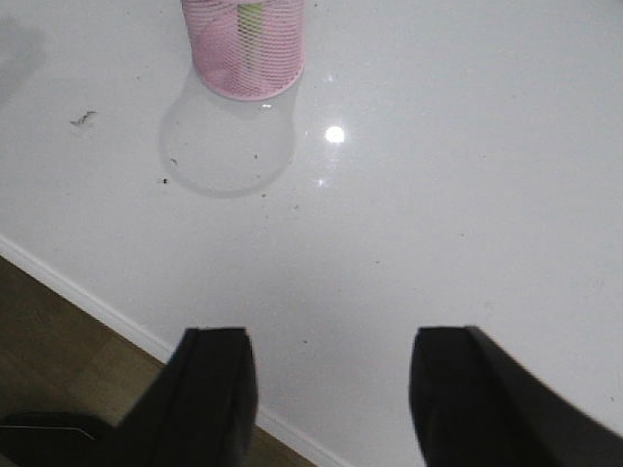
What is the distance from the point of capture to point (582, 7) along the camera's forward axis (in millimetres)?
443

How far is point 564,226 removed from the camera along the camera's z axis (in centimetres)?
36.7

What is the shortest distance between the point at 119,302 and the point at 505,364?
282 mm

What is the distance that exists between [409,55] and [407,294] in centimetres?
18.6

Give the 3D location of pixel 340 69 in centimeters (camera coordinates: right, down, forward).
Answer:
(2.2, -12.1, 40.8)

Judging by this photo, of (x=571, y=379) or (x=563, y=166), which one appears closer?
(x=571, y=379)

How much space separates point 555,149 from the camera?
1.278ft

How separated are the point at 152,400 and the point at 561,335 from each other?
12.06 inches

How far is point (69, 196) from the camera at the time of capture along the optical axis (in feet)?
1.178

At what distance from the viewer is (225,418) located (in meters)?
0.087

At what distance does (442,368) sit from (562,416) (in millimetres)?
22

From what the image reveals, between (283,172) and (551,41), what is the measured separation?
238mm

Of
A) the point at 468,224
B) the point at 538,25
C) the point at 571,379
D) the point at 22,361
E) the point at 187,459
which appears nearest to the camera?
the point at 187,459

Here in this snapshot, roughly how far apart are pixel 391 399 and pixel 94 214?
214 millimetres

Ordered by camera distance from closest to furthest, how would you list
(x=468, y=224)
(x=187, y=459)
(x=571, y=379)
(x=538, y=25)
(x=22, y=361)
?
(x=187, y=459)
(x=571, y=379)
(x=468, y=224)
(x=538, y=25)
(x=22, y=361)

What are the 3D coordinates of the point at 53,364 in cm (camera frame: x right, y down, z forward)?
(-46.6, 23.7, 102.8)

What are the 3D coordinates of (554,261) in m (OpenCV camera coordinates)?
(0.156, 0.018, 0.357)

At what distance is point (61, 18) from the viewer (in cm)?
41.4

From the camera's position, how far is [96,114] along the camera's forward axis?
38.3 centimetres

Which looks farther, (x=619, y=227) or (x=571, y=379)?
(x=619, y=227)

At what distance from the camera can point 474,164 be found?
0.382 m

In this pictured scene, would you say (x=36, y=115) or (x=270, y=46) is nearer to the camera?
(x=270, y=46)

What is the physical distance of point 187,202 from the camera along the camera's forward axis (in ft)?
1.184
